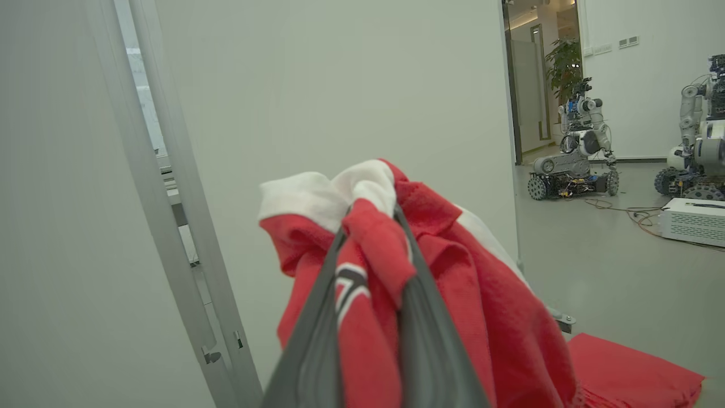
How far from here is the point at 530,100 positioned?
380.9 centimetres

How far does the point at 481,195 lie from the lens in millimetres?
904

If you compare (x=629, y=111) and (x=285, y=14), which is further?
(x=629, y=111)

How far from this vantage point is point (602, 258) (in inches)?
55.51

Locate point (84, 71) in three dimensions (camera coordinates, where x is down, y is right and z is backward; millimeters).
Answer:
(-172, -388, -363)

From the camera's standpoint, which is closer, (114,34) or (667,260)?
(114,34)

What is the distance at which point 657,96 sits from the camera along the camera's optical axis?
2735mm

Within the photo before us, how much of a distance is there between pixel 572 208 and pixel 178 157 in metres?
2.589

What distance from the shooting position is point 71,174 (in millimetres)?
367

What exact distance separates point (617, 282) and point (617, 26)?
3.175m

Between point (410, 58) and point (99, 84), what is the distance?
0.622m

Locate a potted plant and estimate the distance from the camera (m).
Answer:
(566, 65), 3.309 m

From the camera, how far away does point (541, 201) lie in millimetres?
2454

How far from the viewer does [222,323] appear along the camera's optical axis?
0.485 meters

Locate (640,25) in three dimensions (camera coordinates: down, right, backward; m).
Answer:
(-1.755, 2.893, -2.668)

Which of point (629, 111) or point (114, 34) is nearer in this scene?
point (114, 34)

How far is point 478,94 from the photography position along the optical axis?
860mm

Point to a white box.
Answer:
[694,219]

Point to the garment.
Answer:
(470,294)

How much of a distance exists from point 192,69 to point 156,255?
0.998ft
